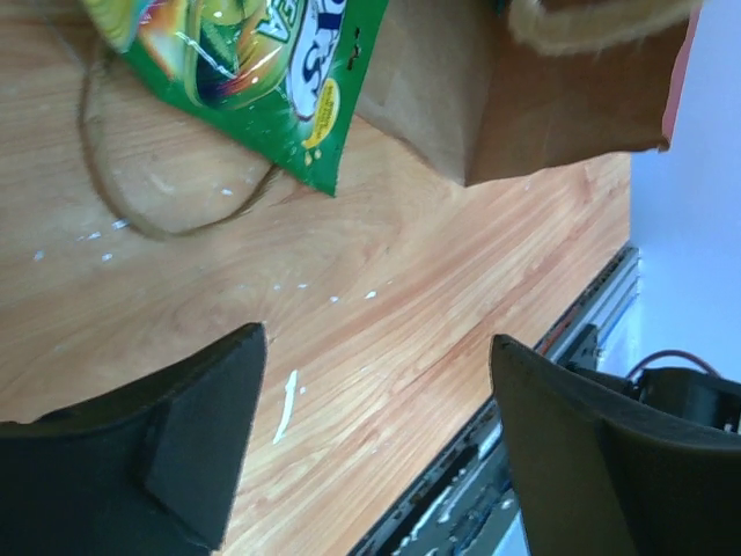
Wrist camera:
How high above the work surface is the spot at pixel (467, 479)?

Its height is 0 mm.

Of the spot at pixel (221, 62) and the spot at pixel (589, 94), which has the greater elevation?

It's the spot at pixel (589, 94).

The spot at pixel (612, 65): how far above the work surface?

Its height is 89 mm.

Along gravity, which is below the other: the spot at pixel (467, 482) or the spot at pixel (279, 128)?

It's the spot at pixel (467, 482).

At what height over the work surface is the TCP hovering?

The drop is 65 mm.

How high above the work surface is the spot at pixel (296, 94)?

Its height is 25 mm.

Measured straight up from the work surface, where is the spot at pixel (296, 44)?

Its height is 31 mm.

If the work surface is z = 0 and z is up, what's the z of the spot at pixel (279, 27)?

Its height is 34 mm.

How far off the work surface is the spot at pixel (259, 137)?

It's 16 mm up.

